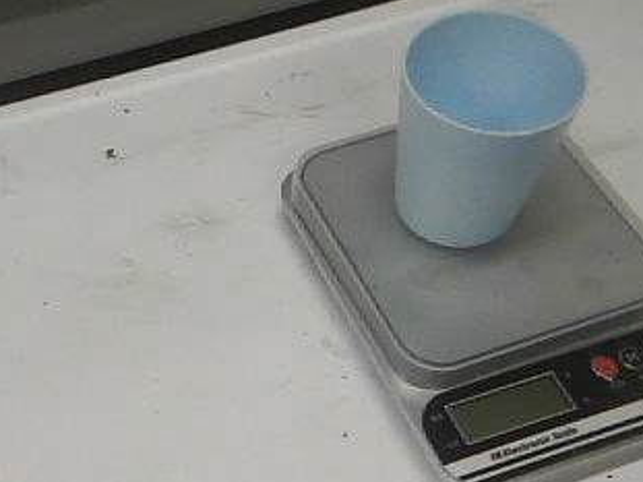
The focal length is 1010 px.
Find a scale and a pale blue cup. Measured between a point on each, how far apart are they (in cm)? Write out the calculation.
Scale: pixel (538, 356), depth ≈ 45.8 cm
Pale blue cup: pixel (493, 83), depth ≈ 45.9 cm
Gap across the image ≈ 12.5 cm
Depth gap = 45.9 - 45.8 = 0.1 cm
Distance = √(gap across the image² + depth gap²) = √(12.5² + 0.1²) = 12.5 cm
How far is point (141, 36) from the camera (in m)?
0.596
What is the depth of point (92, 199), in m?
0.547
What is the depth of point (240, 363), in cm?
48.7
